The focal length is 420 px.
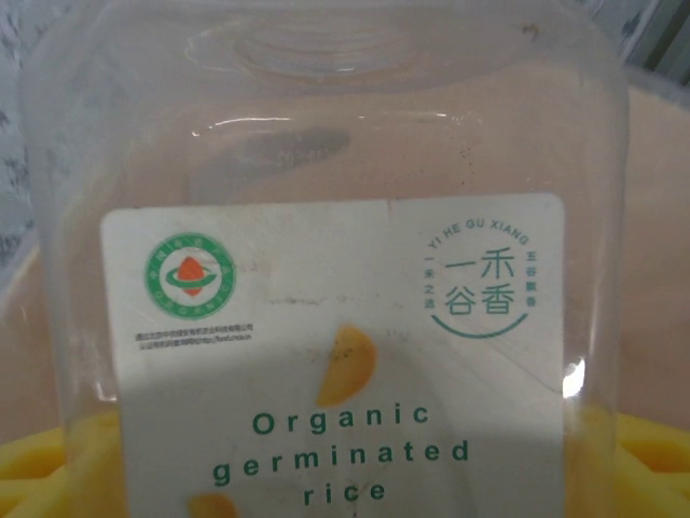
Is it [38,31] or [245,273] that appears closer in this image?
[245,273]

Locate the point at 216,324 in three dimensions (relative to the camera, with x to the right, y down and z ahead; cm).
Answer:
(-1.3, 0.6, 4.1)

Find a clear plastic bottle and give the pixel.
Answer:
[334,270]

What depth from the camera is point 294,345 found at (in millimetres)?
42

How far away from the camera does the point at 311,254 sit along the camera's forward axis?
0.042 meters

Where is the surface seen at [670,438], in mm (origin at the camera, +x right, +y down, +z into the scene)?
(53, 29, 68)

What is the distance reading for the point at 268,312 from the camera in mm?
42

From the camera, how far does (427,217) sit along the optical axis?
43 mm

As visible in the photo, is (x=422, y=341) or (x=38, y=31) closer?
(x=422, y=341)

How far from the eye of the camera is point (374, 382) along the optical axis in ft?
0.138

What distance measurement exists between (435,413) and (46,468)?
6.2 cm

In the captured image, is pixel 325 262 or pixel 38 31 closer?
pixel 325 262

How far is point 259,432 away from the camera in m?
0.041

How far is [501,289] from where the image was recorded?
0.142 ft

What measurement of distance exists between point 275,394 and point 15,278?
14.2 centimetres

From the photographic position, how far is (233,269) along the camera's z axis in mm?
41

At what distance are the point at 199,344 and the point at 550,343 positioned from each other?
0.117ft
